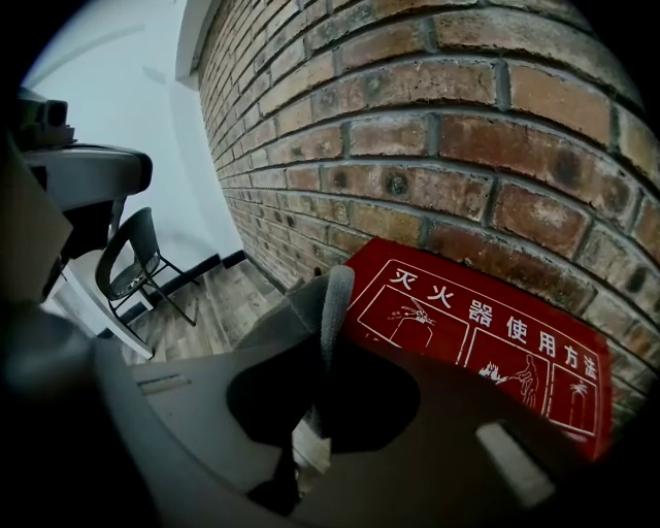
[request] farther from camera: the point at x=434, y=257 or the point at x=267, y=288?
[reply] the point at x=267, y=288
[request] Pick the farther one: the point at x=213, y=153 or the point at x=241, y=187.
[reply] the point at x=213, y=153
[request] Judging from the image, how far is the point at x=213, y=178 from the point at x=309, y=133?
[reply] roughly 103.6 cm
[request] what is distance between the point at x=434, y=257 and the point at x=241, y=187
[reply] roughly 71.9 cm
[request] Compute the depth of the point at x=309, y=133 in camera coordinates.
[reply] roughly 22.3 cm
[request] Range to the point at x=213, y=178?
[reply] roughly 84.6 cm
